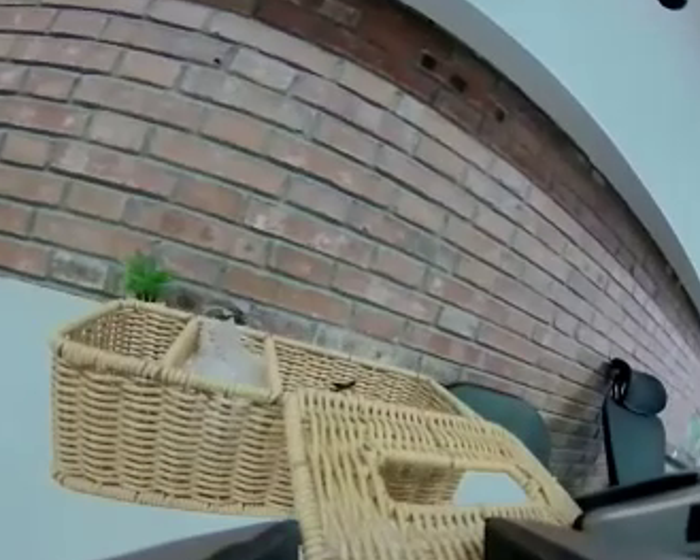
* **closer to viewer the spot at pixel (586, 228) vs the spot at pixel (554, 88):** spot at pixel (554, 88)
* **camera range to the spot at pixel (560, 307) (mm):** 771
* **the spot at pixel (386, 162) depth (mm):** 606
